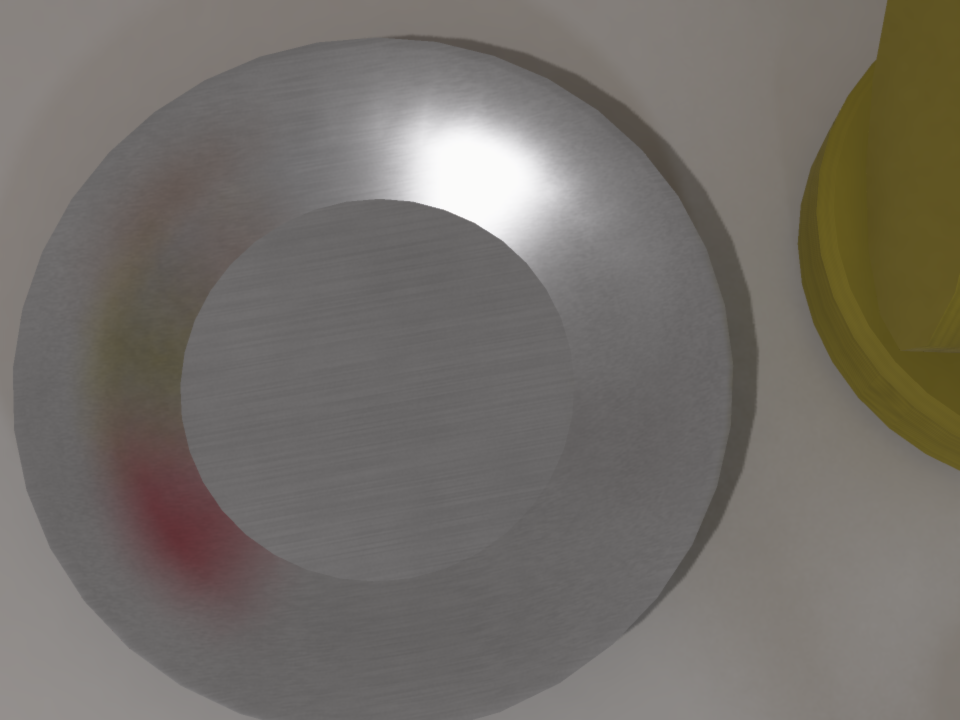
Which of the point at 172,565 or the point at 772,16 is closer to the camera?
the point at 172,565

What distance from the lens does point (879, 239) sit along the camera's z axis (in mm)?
433

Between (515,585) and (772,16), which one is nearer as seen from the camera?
(515,585)

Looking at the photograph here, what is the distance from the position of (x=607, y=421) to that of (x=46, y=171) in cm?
18.5

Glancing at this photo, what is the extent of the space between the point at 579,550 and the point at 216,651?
0.102 meters

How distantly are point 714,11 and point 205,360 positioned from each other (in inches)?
7.49

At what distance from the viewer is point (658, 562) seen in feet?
1.439

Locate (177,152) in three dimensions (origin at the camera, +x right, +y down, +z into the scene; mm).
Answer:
(-88, -60, 472)

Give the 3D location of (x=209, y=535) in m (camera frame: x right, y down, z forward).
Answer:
(-0.076, 0.049, 0.455)

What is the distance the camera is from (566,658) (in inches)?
16.99

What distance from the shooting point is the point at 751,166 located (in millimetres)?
492

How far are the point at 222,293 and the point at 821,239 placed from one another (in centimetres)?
17.3

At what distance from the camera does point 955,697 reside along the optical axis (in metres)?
0.452

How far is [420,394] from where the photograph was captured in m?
0.469

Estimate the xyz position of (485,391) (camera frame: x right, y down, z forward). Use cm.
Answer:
(0.2, 0.9, 47.0)

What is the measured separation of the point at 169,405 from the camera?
467mm

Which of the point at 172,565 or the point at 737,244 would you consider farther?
the point at 737,244

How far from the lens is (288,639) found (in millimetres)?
442

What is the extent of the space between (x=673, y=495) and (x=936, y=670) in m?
0.090

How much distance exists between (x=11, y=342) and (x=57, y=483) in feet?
0.180

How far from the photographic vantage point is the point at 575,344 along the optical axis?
1.551 ft
